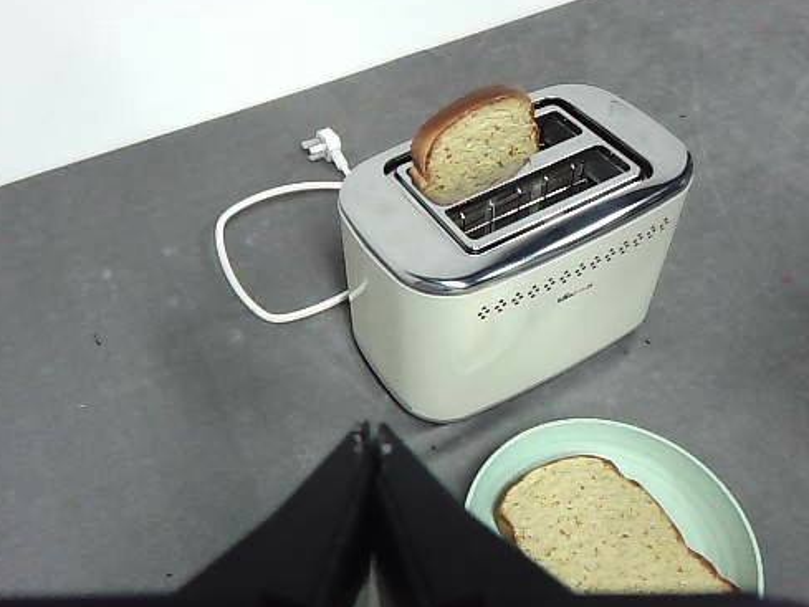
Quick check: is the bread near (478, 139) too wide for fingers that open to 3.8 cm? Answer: Yes
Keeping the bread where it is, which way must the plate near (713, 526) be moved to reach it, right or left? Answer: Left
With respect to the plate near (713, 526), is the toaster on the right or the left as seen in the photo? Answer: Left
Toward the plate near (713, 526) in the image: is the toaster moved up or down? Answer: Down
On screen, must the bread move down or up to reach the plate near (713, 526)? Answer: Down
